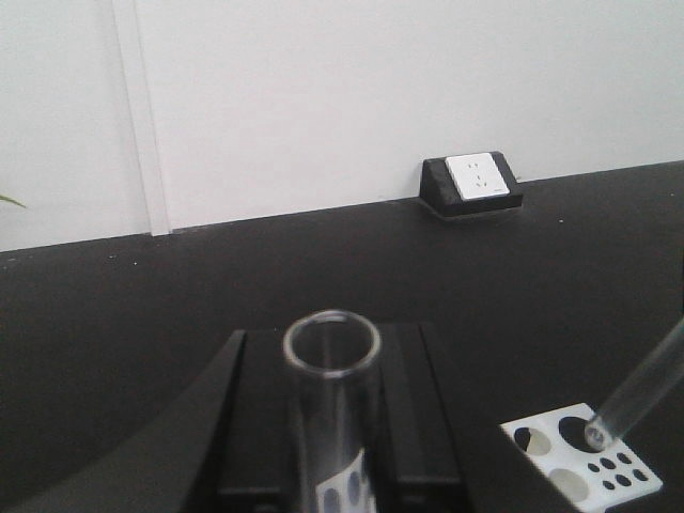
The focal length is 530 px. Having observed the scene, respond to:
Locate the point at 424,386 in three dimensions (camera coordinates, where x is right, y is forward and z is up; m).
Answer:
(0.017, 0.093, -0.027)

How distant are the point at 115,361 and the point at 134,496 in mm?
522

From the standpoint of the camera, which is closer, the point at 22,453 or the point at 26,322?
the point at 22,453

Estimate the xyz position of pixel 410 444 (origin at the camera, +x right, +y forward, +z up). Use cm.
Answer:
(1.2, 8.0, -3.2)

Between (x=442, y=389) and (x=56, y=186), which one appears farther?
(x=56, y=186)

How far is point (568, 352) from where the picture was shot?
56.7 centimetres

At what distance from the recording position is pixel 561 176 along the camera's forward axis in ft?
3.247

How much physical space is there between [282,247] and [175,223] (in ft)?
0.558

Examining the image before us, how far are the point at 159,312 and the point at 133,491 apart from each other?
57.6 centimetres

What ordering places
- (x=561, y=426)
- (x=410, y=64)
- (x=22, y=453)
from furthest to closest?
(x=410, y=64) > (x=22, y=453) > (x=561, y=426)

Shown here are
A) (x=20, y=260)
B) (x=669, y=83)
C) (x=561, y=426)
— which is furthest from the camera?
(x=669, y=83)

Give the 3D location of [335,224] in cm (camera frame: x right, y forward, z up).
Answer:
(0.8, 80.9, 1.3)

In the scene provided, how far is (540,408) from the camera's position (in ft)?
1.629

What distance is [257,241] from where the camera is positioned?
76.3cm

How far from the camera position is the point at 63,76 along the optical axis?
64.9cm

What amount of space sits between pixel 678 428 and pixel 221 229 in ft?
1.959

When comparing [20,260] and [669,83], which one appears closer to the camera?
[20,260]

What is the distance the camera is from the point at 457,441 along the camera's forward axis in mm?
80

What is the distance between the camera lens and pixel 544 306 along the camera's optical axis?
0.638 meters

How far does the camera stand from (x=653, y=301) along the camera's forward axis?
64.8 centimetres

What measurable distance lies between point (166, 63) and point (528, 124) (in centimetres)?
60.1

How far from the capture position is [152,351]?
0.555 metres

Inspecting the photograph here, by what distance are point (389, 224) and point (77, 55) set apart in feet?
1.564
